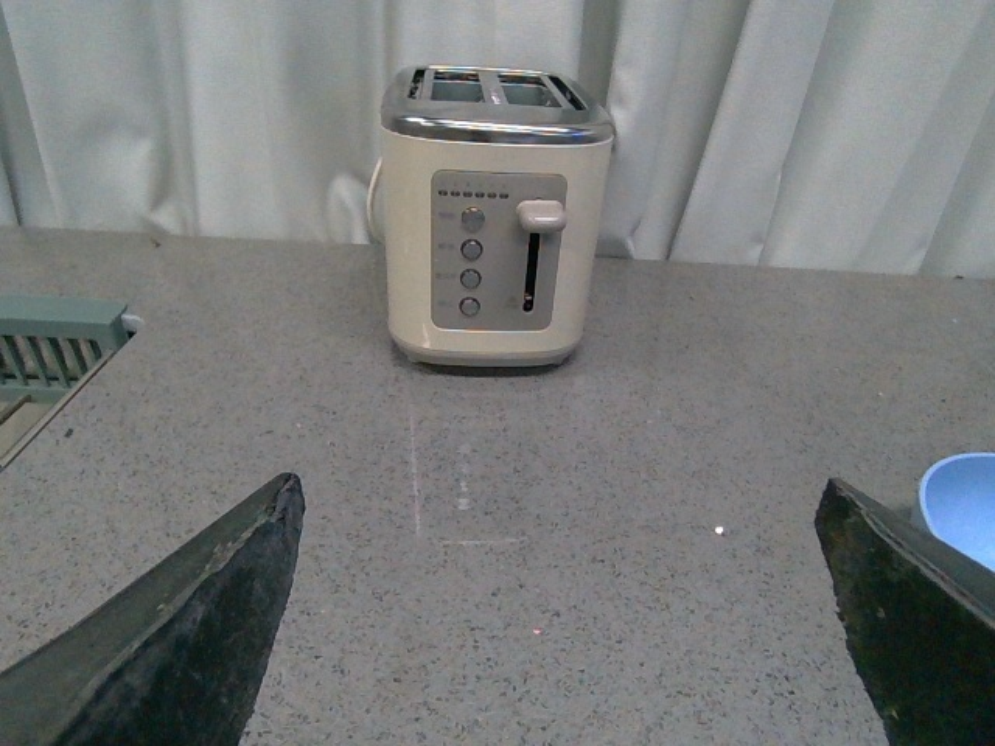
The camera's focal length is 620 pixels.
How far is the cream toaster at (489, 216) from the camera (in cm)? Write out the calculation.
Actual span ≈ 14.5 cm
Edges: (383, 212), (597, 222)
Apparent span = √((597 - 383)² + (222 - 212)²) = 214 px
Distance = focal length × actual span / apparent span = 620 × 14.5 / 214 = 42.0 cm
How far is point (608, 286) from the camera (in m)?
0.649
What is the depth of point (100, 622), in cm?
6.6
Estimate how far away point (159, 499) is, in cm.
35.7
